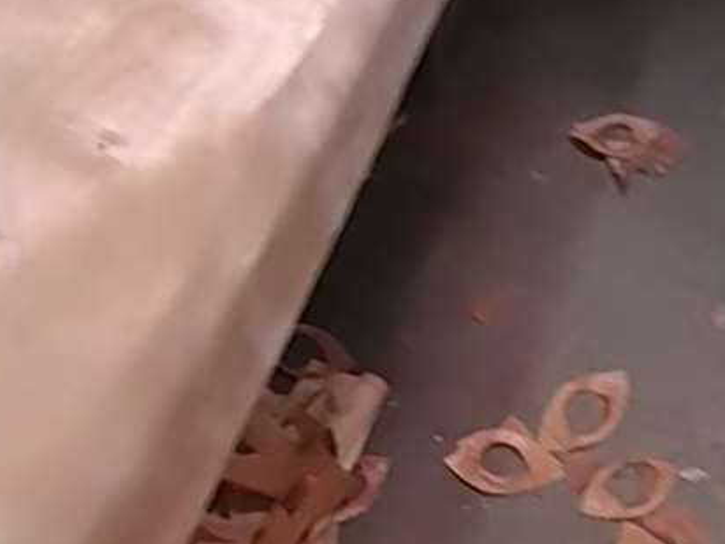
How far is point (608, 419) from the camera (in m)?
1.585
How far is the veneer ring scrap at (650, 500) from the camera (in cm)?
152.4
